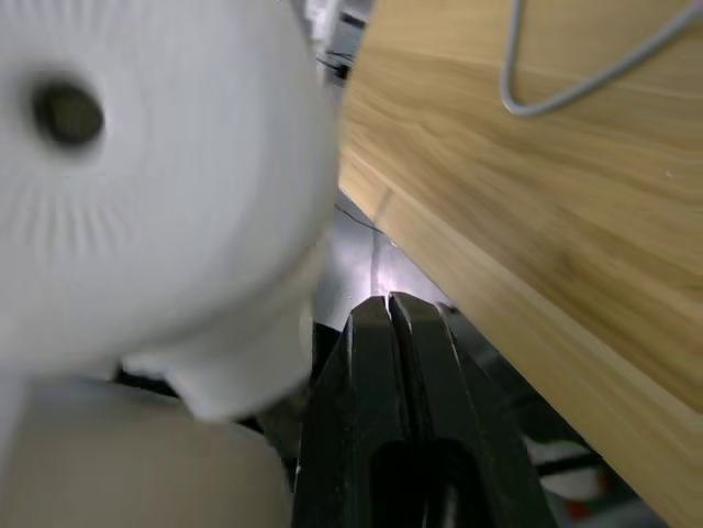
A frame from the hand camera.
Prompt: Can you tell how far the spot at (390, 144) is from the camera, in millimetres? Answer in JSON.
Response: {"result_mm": 502}

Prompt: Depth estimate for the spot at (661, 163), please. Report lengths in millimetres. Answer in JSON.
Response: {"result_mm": 236}

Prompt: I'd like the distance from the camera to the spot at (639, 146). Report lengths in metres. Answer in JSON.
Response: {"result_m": 0.25}

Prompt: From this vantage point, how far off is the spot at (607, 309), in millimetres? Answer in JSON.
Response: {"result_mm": 250}

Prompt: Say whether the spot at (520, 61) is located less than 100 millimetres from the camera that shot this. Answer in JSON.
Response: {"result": false}

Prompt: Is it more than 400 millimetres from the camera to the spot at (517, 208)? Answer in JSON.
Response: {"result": false}

